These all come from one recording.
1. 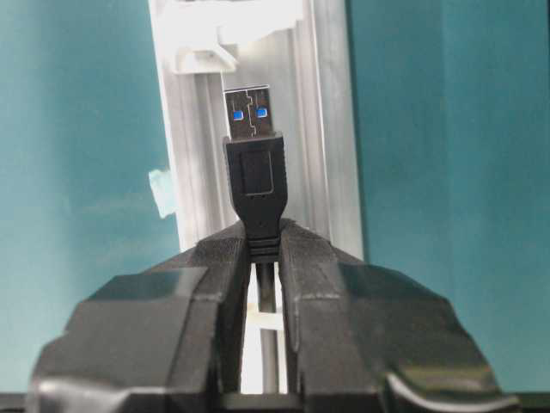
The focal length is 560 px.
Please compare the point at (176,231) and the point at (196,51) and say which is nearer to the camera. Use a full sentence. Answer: Looking at the point at (176,231) and the point at (196,51), the camera sits closer to the point at (196,51).
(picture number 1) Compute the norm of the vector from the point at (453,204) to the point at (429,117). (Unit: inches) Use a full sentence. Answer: The segment joining the point at (453,204) and the point at (429,117) has a length of 1.4 in.
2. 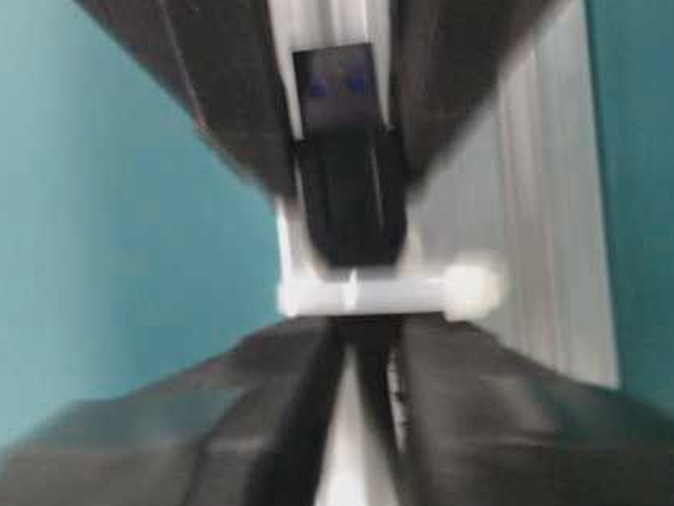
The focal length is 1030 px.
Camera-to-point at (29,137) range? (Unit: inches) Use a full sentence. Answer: The camera sees the point at (29,137) at a depth of 8.2 in.
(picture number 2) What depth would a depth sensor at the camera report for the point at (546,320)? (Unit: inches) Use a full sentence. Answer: Measured from the camera, the point at (546,320) is 7.6 in away.
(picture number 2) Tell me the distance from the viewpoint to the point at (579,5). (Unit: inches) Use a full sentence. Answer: In camera coordinates, the point at (579,5) has a depth of 7.6 in.
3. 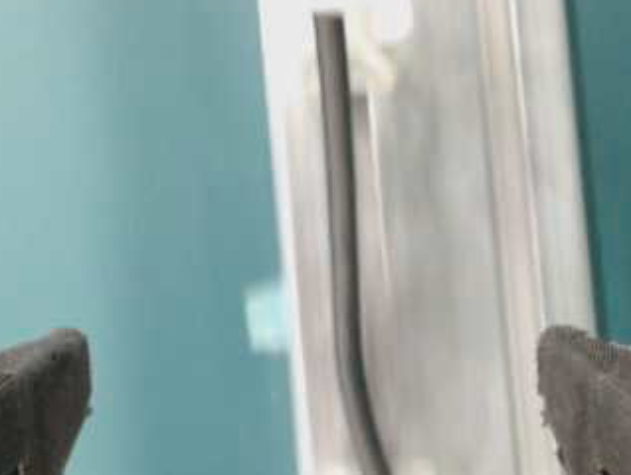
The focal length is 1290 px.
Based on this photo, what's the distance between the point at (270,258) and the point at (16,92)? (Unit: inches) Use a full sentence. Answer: The point at (270,258) and the point at (16,92) sit about 2.6 in from each other.
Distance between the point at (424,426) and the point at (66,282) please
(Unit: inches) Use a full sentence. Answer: The 3D distance between the point at (424,426) and the point at (66,282) comes to 3.3 in.
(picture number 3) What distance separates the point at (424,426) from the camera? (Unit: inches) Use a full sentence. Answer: The range from the camera to the point at (424,426) is 9.8 in.
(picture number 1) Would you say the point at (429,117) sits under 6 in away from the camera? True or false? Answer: false
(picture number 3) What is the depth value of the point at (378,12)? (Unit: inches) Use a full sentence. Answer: The point at (378,12) is at a depth of 9.6 in.
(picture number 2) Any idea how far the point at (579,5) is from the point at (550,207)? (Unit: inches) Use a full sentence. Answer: Measured point to point, the point at (579,5) and the point at (550,207) are 1.5 in apart.
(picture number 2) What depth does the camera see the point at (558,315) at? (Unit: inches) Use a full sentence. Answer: The point at (558,315) sits 7.6 in from the camera.
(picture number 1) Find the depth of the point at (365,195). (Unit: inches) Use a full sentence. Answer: The estimated depth of the point at (365,195) from the camera is 8.3 in.
